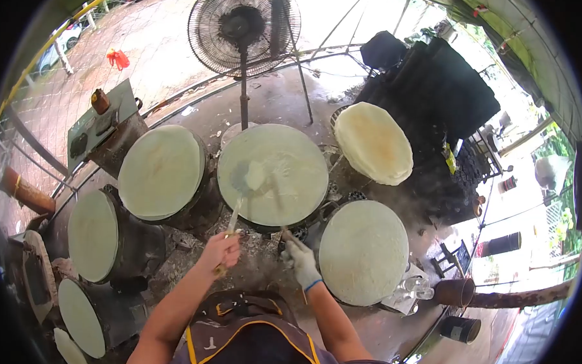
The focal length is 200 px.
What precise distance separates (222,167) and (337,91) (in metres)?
2.002

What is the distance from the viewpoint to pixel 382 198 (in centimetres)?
170.7

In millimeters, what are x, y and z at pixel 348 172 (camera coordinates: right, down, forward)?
(290, -47, 958)

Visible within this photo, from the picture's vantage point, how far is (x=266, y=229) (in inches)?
25.39

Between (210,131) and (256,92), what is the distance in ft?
2.194

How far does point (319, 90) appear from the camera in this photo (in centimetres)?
212.8

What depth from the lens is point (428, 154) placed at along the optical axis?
133.1cm

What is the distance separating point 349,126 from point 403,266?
0.621 meters

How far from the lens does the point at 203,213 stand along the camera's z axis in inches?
32.33

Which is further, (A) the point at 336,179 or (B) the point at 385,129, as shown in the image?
(A) the point at 336,179

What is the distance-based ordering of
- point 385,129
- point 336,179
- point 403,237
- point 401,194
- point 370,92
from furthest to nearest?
point 401,194 > point 370,92 > point 336,179 > point 385,129 > point 403,237

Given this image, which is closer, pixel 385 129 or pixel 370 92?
pixel 385 129

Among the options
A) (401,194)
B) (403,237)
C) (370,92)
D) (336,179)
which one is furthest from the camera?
(401,194)

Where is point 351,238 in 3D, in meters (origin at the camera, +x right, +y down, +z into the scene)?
(0.208, 0.193, 0.630)

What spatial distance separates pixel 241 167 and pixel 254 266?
953 millimetres

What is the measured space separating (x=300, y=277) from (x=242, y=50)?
0.970 meters

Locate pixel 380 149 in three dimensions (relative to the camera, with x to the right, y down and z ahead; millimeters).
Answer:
(366, -134, 740)

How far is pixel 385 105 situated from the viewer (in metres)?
1.392

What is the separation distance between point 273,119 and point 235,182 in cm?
142.5

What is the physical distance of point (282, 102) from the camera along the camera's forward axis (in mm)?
1949

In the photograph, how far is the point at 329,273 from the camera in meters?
0.593

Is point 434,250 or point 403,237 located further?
point 434,250

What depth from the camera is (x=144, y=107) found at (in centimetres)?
169.9
